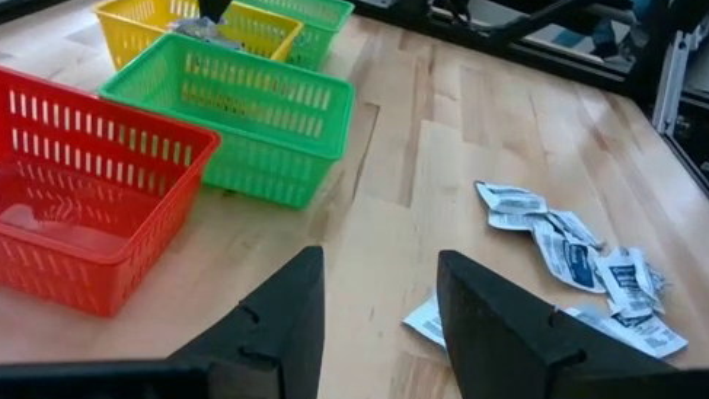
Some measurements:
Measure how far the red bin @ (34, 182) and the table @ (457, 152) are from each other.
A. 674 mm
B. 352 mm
B
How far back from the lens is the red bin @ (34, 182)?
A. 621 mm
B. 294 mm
B
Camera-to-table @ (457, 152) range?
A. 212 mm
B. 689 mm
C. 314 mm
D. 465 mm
D
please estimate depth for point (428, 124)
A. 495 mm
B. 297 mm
A
